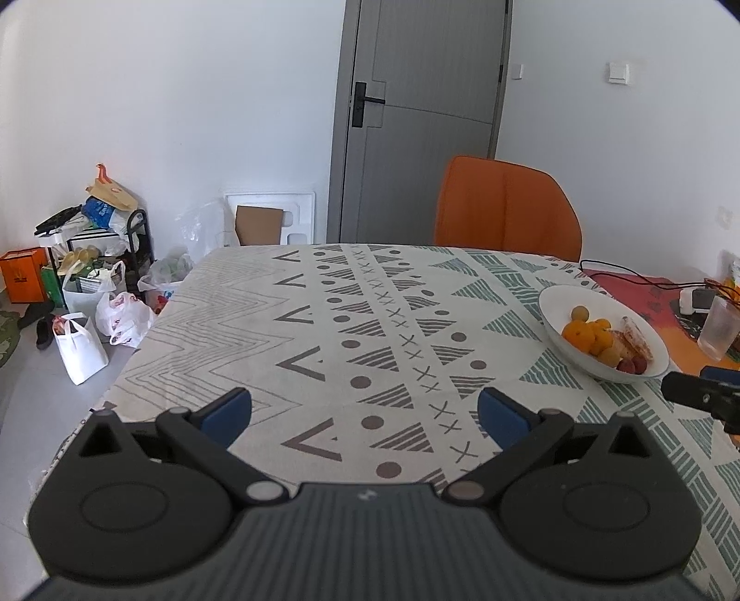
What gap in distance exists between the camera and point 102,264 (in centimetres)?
128.2

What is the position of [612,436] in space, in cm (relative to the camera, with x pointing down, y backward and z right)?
(3.1, -6.3, 6.0)

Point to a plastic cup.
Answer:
(719, 328)

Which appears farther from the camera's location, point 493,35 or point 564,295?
point 493,35

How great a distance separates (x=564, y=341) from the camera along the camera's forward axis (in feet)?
1.075

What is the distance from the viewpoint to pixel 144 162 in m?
1.385

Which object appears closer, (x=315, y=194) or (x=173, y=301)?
(x=173, y=301)

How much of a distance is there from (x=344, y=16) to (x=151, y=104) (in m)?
1.037

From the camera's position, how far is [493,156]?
1.684 metres

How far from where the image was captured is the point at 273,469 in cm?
21.9

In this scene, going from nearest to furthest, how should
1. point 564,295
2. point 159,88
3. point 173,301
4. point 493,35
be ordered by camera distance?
point 173,301
point 564,295
point 159,88
point 493,35

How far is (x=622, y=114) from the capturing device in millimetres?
799

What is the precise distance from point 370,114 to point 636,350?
5.125ft

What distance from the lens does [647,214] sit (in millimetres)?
792

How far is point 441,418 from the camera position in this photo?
0.277m

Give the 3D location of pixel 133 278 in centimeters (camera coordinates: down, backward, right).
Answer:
(-15.5, -143.1, -116.7)

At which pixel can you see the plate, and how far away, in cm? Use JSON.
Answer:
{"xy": [560, 301], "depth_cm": 42.7}

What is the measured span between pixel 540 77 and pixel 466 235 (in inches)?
44.29

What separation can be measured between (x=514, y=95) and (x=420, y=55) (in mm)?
522
